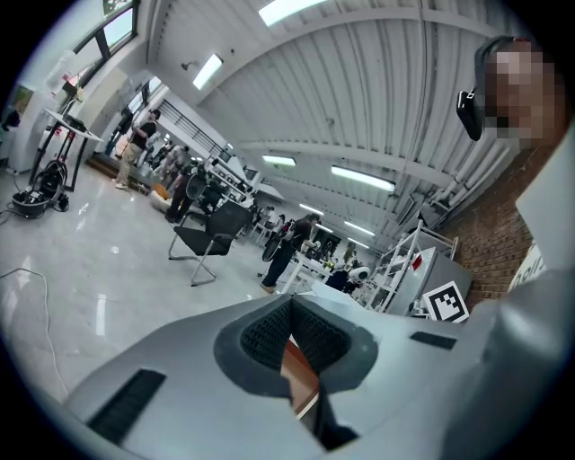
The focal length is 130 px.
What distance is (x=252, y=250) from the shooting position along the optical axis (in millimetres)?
4016

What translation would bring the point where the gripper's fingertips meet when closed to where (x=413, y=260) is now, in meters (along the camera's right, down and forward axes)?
(1.434, 0.337, 1.133)

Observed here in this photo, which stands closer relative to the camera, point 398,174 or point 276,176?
point 398,174

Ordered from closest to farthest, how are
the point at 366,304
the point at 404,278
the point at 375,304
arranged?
the point at 404,278 → the point at 375,304 → the point at 366,304

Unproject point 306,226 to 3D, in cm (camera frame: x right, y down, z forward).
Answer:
(27.9, -1.3, 224.6)

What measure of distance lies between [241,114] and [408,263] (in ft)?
14.215

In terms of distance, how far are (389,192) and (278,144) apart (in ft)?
9.487

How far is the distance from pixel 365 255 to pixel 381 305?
10.545 feet

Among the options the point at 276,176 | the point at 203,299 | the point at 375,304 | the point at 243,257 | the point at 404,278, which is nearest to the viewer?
the point at 203,299

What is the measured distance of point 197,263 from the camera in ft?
5.268

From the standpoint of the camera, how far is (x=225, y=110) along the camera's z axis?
2649mm

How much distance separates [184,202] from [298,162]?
118.23 inches

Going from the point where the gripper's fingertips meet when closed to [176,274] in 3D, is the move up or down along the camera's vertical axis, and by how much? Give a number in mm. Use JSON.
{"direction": "down", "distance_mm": 442}

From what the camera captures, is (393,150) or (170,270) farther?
(393,150)

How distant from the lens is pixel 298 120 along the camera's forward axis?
86.18 inches

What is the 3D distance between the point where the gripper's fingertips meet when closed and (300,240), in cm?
213.7

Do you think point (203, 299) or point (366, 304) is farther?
point (366, 304)

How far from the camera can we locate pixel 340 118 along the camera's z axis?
5.617 feet

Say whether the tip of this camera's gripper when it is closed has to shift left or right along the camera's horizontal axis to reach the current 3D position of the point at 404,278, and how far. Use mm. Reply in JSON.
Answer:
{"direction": "right", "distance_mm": 1347}

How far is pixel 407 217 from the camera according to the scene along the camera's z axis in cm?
262.7

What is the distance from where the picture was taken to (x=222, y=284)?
155.4cm

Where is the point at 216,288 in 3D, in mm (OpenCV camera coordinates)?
(-858, 713, 1392)

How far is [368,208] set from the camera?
3.804 metres

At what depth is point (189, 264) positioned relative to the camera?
146.2 centimetres

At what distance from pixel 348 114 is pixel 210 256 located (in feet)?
10.140

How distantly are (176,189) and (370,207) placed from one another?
4.851 metres

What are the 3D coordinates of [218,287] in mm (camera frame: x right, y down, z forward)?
(-858, 718, 1457)
